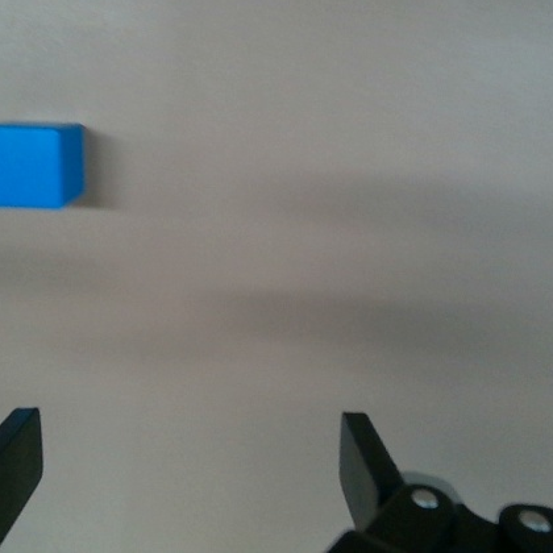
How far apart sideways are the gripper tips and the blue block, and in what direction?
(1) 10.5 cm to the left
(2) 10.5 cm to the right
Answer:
1
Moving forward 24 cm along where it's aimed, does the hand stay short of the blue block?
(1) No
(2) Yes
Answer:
1
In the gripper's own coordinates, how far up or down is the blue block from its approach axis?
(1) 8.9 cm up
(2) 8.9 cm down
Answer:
1
